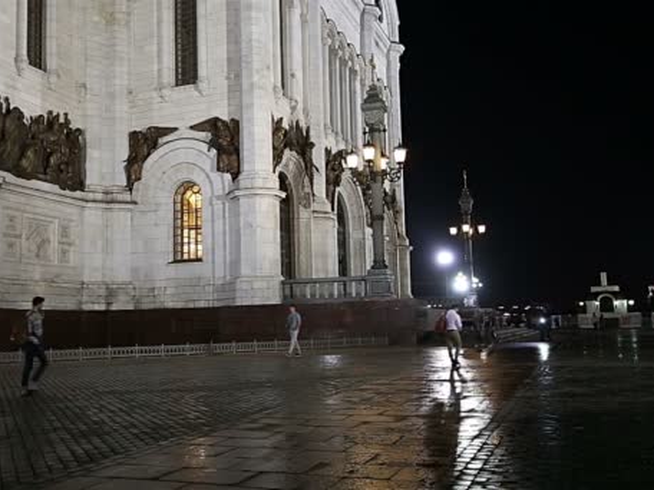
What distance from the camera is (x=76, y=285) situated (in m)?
30.0

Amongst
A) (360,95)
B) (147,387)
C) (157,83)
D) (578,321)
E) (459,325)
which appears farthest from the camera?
(578,321)

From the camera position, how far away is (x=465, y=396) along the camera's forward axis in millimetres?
12092

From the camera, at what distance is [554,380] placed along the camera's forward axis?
14.7m

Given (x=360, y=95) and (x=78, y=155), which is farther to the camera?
(x=360, y=95)

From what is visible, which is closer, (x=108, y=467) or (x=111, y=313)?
(x=108, y=467)

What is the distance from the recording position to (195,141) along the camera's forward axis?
103ft

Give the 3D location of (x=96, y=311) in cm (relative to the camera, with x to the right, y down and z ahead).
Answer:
(-875, 254, 3015)

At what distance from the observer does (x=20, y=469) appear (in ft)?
23.3

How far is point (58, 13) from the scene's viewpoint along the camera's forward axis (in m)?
30.3

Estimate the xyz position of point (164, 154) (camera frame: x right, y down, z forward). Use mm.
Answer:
(-6480, -3627, 31691)

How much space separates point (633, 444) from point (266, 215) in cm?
2296

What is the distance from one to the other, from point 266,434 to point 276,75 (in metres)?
26.0

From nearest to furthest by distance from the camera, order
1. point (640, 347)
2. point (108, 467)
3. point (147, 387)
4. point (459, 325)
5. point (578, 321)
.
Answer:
point (108, 467), point (147, 387), point (459, 325), point (640, 347), point (578, 321)

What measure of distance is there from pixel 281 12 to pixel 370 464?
102 ft

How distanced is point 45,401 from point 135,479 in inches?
268

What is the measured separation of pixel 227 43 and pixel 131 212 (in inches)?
304

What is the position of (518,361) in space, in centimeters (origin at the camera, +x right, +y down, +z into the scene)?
(473, 289, 2015)

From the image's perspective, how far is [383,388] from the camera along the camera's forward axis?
13214 millimetres

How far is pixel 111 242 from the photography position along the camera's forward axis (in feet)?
103

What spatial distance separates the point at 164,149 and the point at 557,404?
2358 cm

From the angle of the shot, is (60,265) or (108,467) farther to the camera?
(60,265)

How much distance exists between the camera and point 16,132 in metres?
27.4
